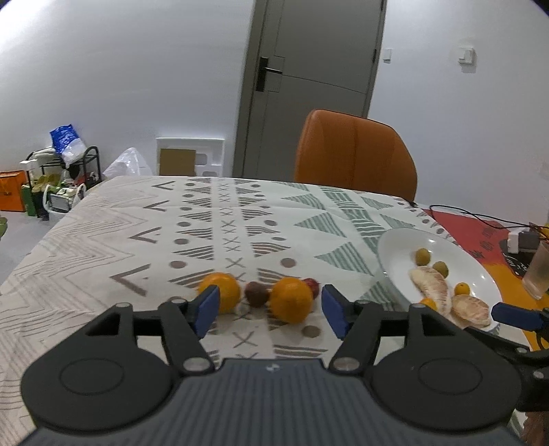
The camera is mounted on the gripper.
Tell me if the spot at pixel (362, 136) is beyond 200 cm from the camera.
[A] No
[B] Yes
A

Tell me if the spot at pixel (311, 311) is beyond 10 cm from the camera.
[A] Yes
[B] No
A

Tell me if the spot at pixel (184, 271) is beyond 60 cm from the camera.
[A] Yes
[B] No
B

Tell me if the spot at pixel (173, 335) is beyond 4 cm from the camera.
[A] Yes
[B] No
A

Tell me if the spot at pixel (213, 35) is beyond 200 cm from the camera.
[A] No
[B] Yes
A

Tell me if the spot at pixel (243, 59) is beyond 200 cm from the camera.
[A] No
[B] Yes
A

